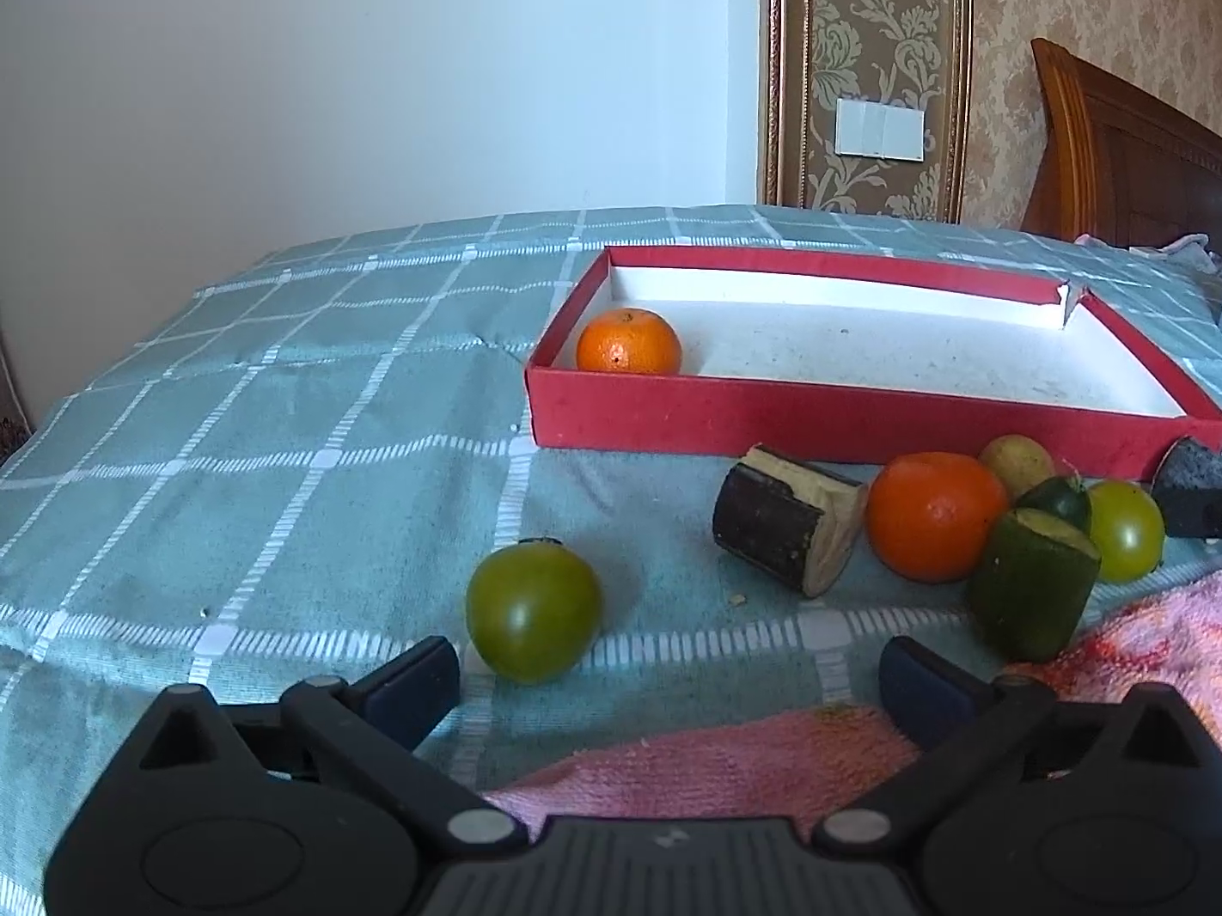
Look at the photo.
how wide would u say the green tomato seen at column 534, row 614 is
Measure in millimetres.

Roughly 33 mm

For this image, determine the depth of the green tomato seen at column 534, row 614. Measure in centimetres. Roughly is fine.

Roughly 14 cm

